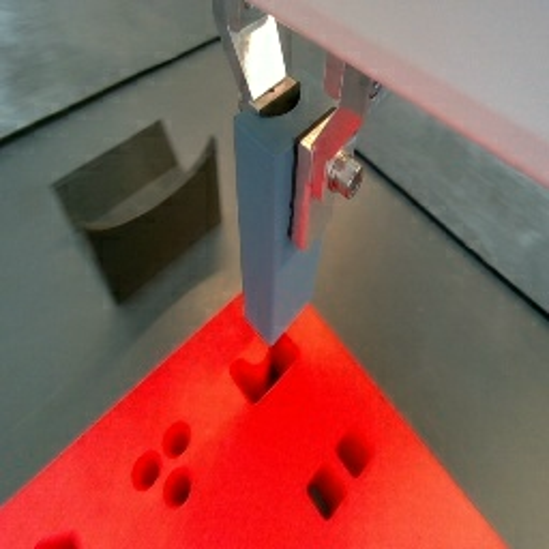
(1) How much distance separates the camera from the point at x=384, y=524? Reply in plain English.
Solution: I'd estimate 182 millimeters.
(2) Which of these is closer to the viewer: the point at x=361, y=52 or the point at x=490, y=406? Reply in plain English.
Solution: Should be the point at x=361, y=52.
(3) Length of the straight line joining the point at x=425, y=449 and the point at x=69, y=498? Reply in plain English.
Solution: Just about 204 millimeters.
